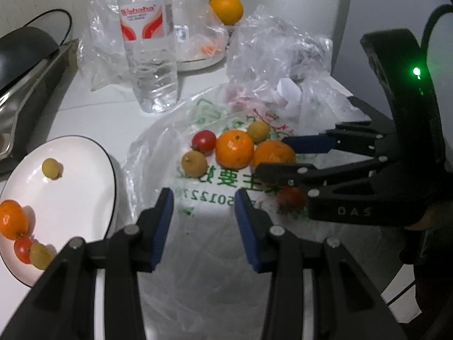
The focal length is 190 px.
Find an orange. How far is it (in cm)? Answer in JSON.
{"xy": [234, 145], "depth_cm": 18.3}
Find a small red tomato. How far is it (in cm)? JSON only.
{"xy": [204, 139], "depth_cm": 19.9}
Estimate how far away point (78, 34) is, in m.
0.405
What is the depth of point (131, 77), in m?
0.231
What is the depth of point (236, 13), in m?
0.397
